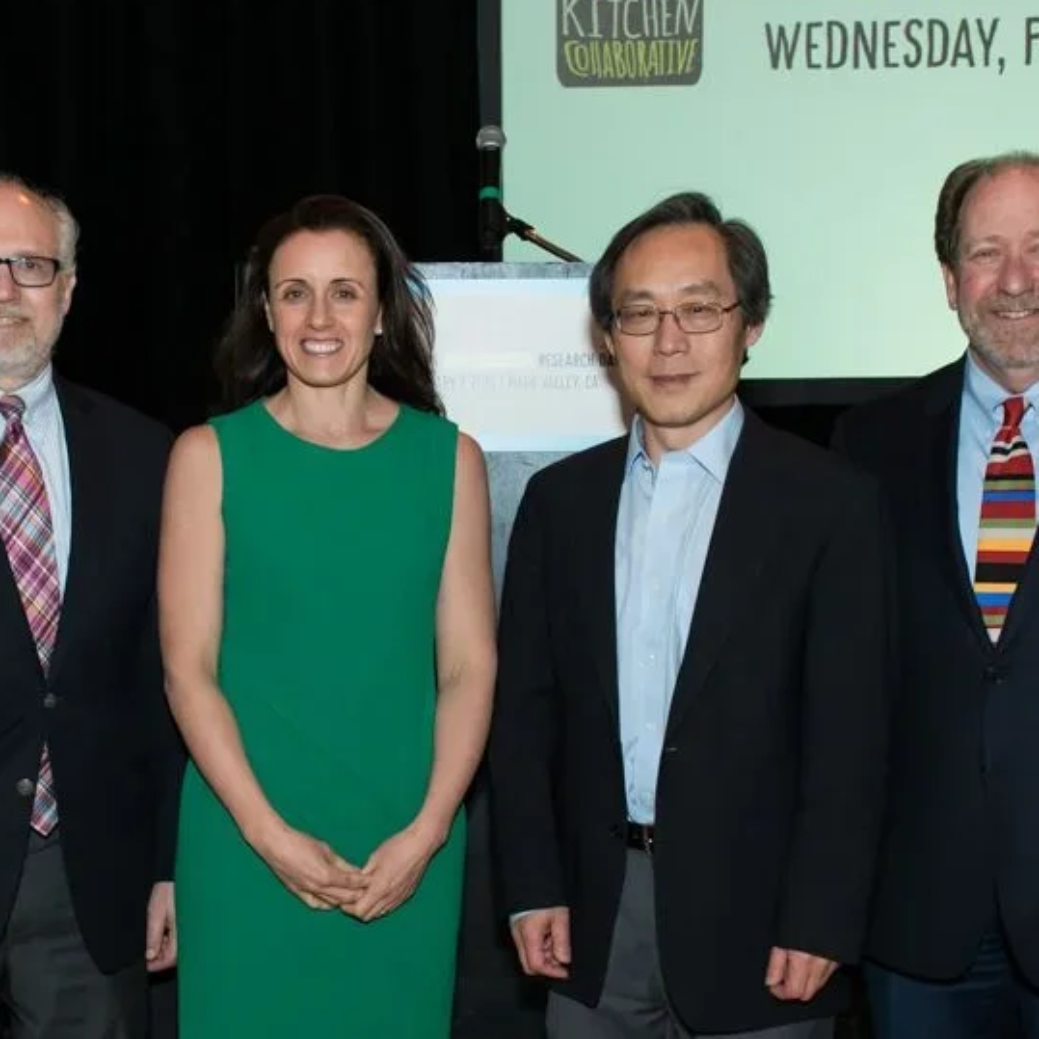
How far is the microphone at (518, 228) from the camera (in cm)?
376.2
